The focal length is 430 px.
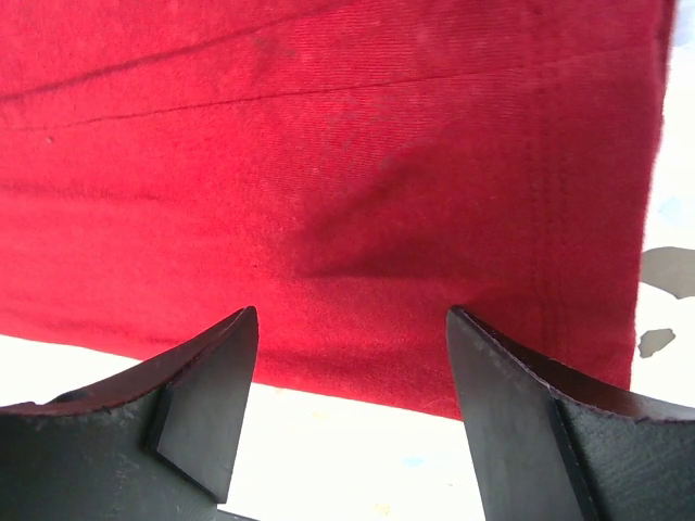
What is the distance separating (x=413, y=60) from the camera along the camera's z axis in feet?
0.35

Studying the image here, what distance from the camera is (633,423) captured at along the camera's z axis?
0.166 ft

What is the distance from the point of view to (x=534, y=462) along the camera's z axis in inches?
3.08

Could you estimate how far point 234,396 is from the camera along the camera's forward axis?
11.9cm

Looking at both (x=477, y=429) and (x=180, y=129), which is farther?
(x=180, y=129)

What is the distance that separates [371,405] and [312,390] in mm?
29

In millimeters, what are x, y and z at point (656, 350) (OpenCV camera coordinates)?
(92, 25, 130)

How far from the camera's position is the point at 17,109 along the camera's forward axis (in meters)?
0.17

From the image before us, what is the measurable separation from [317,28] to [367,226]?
6.0cm

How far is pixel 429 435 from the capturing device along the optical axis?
19.7cm

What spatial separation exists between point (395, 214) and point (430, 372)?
0.07m

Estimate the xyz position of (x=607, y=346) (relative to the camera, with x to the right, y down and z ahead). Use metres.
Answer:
(0.079, 0.025, 0.133)

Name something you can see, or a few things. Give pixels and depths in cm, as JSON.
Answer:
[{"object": "hem", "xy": [353, 369], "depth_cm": 18.4}]

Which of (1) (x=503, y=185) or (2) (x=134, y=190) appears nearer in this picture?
(1) (x=503, y=185)

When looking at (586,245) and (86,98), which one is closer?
(586,245)

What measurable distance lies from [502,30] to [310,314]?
4.67 inches

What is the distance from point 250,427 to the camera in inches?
10.11

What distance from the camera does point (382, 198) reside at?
134mm
